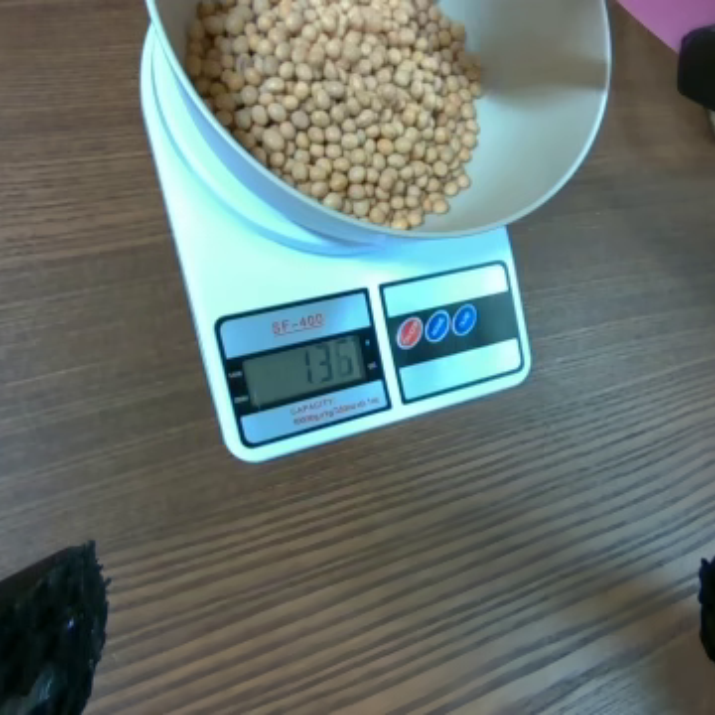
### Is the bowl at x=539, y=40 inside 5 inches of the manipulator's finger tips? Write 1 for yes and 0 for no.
0

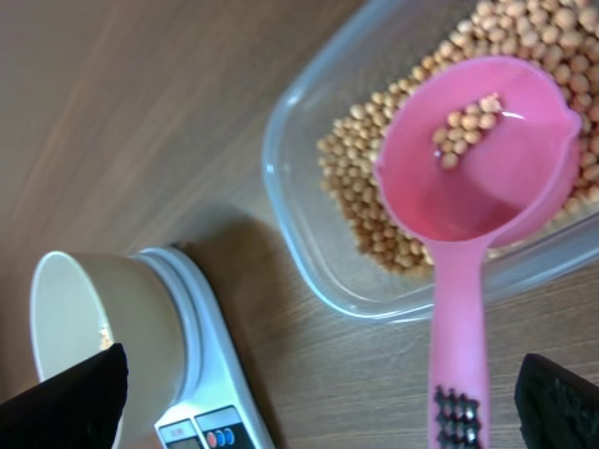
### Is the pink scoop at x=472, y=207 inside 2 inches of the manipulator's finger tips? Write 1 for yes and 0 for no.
0

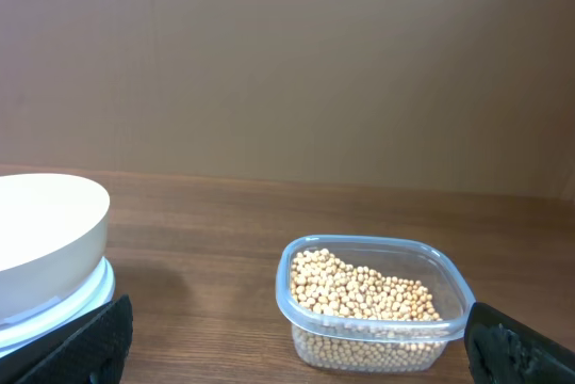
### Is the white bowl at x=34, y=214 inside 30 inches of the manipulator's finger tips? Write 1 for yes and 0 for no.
1

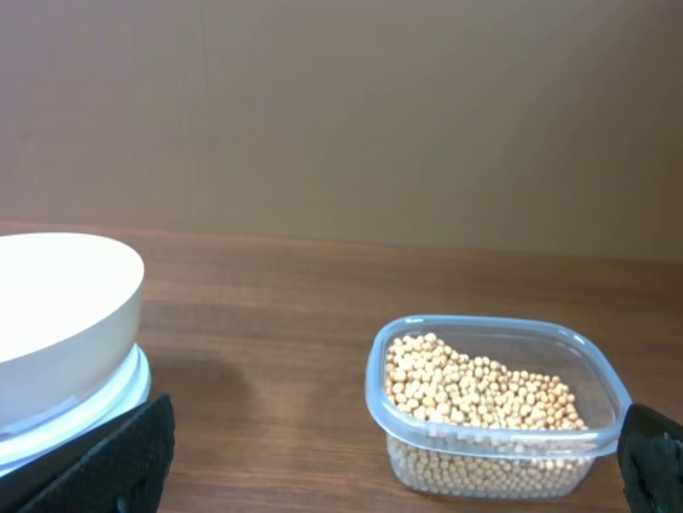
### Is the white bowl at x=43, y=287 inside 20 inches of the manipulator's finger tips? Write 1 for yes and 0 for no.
1

